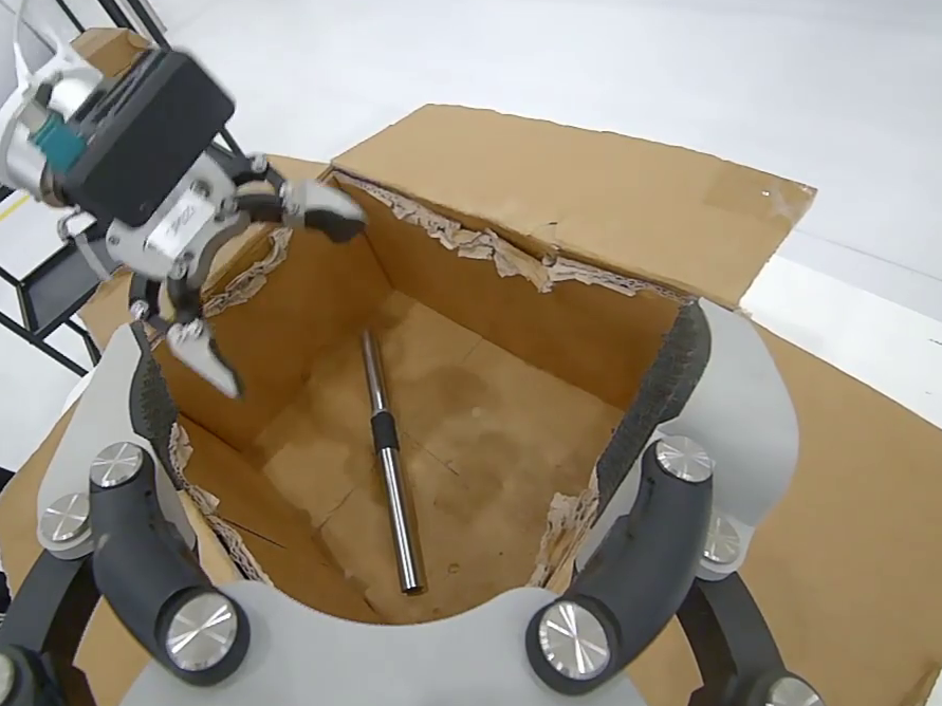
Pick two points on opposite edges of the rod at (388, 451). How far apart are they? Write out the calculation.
Actual size ≈ 21.7 cm
Edge pixels: (366, 331), (414, 593)
Apparent size = √((414 − 366)² + (593 − 331)²) = 266 px
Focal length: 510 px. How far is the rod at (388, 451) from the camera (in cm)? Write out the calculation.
Distance from the camera = focal length × actual size ÷ apparent size = 510 × 21.7 ÷ 266 = 41.6 cm
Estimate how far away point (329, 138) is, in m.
2.02
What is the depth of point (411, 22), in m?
2.42
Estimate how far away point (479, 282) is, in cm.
37.3
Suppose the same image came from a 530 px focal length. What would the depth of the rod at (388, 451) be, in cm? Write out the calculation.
Distance from the camera = focal length × actual size ÷ apparent size = 530 × 21.7 ÷ 266 = 43.2 cm
